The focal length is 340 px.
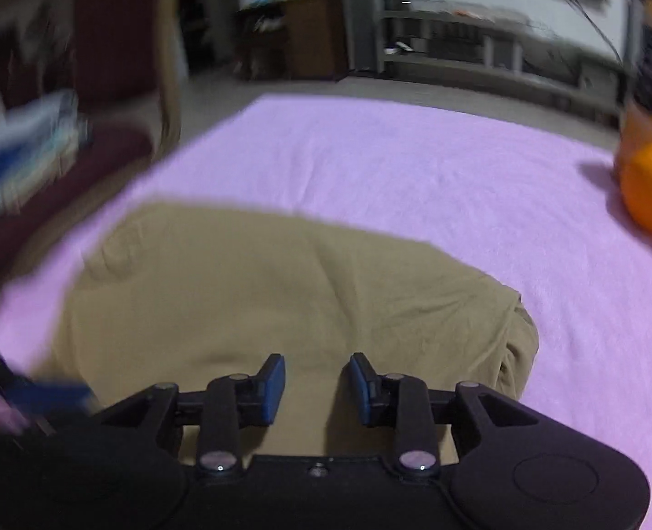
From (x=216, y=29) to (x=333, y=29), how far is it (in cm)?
202.3

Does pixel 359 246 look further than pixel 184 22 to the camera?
No

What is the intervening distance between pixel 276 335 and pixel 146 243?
9.7 cm

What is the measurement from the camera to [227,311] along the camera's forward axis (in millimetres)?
145

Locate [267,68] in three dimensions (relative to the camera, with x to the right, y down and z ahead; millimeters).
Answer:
(-398, -1376, 2066)

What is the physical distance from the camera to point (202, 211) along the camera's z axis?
0.170 meters

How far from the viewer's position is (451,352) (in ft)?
0.424

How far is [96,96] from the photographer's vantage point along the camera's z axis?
46.9 centimetres

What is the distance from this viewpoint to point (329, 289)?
145 mm

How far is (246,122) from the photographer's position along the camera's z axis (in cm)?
47.8

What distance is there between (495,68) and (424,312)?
2.057 metres

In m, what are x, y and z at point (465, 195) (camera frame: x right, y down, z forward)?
(0.130, -0.066, 0.295)

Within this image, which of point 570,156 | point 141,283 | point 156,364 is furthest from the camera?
point 570,156

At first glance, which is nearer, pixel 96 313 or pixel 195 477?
pixel 195 477

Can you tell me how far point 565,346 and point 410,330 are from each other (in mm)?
128

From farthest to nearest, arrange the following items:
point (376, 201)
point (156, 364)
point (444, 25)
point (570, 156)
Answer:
point (444, 25), point (570, 156), point (376, 201), point (156, 364)

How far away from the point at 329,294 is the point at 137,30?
20.73 inches

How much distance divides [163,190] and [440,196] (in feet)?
0.976

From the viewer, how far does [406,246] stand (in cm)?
16.3

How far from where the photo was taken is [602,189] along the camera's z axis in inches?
11.87

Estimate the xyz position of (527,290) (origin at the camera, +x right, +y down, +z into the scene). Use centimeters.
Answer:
(14.3, 1.7, 21.0)

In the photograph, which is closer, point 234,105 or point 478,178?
point 478,178

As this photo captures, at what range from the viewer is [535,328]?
16.2 centimetres
